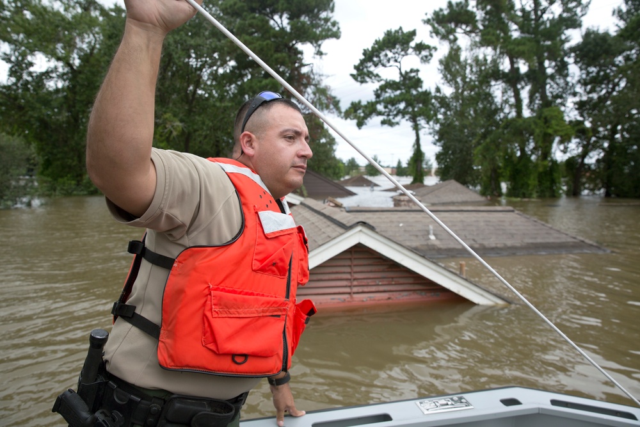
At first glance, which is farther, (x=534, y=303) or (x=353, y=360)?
(x=534, y=303)

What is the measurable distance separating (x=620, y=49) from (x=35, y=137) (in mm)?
46092

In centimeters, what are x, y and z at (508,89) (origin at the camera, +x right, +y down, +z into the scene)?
(1499, -982, 3434)

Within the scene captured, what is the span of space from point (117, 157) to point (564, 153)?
3886 cm

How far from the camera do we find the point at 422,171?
152 ft

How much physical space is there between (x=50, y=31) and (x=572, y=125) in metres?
40.1

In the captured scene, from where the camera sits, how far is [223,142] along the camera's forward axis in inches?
1211

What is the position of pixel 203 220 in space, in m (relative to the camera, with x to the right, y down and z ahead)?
(-0.38, 0.02, 1.42)

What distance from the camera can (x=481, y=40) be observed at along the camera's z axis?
31.8 m

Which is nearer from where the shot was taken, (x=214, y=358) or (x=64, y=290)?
(x=214, y=358)

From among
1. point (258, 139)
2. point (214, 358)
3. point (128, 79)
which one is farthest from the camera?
point (258, 139)

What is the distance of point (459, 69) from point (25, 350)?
138ft

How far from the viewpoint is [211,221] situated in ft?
4.72

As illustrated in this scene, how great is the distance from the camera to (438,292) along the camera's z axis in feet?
24.1

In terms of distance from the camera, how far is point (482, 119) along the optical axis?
35.8 m

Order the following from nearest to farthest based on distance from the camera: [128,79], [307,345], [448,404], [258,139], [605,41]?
[128,79] → [258,139] → [448,404] → [307,345] → [605,41]

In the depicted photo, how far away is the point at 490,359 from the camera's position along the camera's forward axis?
18.4 feet

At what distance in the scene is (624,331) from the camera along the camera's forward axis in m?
6.55

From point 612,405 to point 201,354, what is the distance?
294 centimetres

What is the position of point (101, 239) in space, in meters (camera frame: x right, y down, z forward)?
(-6.83, 0.80, 13.51)

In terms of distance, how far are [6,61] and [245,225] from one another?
3915 centimetres

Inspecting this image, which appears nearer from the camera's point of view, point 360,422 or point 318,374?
point 360,422

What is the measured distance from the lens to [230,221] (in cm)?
150
